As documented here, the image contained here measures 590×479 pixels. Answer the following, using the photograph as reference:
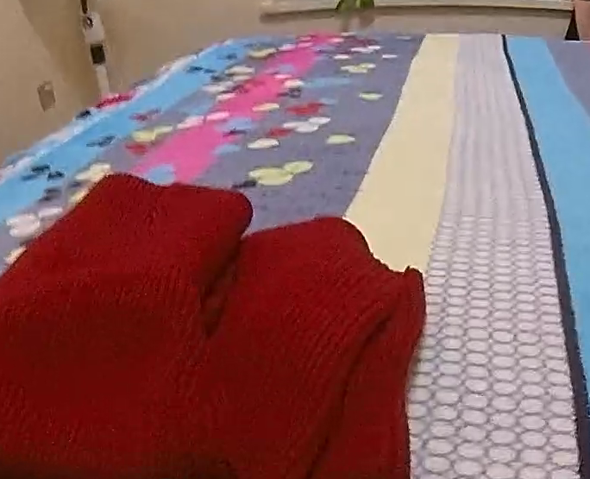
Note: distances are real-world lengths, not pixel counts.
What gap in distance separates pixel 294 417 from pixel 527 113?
2.544ft

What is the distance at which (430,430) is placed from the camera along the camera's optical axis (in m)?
0.35

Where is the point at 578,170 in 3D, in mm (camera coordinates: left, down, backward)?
(-324, -88, -699)

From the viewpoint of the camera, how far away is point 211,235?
43.3 centimetres

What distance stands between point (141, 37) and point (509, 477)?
222.3 centimetres

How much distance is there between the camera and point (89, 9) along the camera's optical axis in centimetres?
205.6

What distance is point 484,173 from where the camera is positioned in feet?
2.31

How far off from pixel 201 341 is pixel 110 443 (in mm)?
70

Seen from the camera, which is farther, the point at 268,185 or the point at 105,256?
the point at 268,185

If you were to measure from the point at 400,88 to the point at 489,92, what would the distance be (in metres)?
0.15

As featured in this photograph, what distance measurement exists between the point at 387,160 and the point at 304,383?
1.625 ft

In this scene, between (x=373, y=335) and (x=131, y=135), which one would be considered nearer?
(x=373, y=335)

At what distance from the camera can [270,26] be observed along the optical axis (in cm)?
218.0

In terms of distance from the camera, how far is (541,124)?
2.843 feet

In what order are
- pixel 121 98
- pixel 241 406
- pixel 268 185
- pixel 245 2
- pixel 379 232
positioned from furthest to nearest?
pixel 245 2 → pixel 121 98 → pixel 268 185 → pixel 379 232 → pixel 241 406

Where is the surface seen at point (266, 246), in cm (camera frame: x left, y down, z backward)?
(2.0, 0.5, -46.0)

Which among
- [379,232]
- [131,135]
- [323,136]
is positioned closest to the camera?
[379,232]

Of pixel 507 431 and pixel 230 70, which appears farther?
pixel 230 70

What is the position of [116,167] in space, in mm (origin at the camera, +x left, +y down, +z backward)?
(246, -104, -867)

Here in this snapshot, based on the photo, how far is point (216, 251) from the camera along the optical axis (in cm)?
42.3

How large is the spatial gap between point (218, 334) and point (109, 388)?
0.08m

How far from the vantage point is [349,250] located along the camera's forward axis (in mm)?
437

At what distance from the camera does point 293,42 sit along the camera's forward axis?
159.8cm
